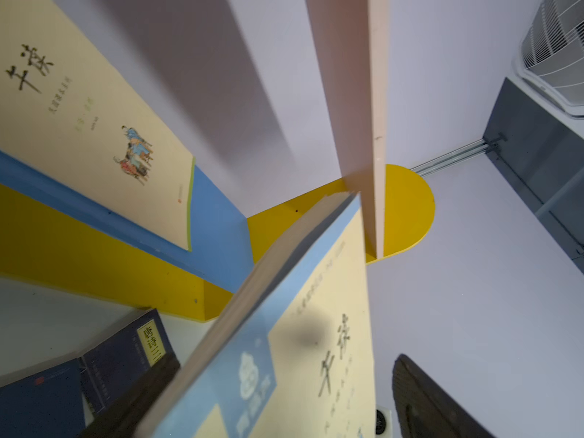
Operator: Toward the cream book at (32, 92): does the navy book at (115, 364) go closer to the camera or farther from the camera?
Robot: closer
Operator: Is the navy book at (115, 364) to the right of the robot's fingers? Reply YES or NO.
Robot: NO
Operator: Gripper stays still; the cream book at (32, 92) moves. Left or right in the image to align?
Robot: right
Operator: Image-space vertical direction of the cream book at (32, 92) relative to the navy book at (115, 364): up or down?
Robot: up
